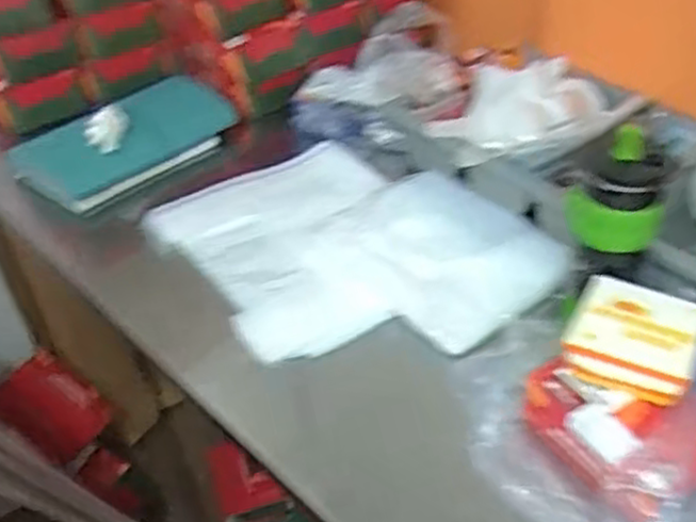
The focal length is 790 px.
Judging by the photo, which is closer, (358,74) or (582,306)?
(582,306)

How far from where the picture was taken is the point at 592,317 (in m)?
0.681

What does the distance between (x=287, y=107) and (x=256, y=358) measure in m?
0.510

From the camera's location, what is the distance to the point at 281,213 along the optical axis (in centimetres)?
103.1

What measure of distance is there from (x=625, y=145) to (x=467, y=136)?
38.9 centimetres

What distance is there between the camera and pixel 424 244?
0.956 meters

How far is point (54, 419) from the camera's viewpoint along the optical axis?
4.936 ft

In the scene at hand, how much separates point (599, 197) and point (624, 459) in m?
0.241

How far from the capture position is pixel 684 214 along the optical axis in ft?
2.967

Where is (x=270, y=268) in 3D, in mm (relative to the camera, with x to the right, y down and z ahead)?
(-87, 12, 950)

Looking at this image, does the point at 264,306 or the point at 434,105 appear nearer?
the point at 264,306

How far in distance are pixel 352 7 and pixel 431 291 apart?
0.566 metres

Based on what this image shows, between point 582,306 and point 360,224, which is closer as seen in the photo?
point 582,306

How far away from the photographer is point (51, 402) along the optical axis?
1.511 metres

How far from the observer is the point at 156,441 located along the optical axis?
1.662m

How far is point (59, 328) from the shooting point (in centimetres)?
154.2

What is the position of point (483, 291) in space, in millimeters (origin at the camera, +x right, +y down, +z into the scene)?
(155, 34, 890)

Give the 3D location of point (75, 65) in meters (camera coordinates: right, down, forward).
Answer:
(-0.386, -0.277, 1.265)

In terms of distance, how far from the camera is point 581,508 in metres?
0.631

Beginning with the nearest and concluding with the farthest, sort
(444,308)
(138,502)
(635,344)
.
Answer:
(635,344), (444,308), (138,502)

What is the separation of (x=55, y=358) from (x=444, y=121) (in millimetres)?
932

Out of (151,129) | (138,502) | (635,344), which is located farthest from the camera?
(138,502)

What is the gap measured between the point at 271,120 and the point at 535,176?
452mm
